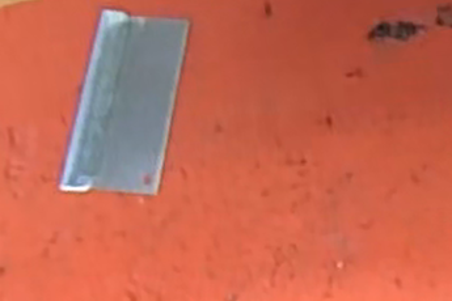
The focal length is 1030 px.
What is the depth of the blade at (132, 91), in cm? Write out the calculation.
Edges: (141, 16), (108, 191)
Actual size ~ 3.5 cm
Size in pixels = sqrt((141 - 108)**2 + (191 - 16)**2) = 178 px
Depth = focal length * actual size / size in pixels = 1030 * 3.5 / 178 = 20.3 cm
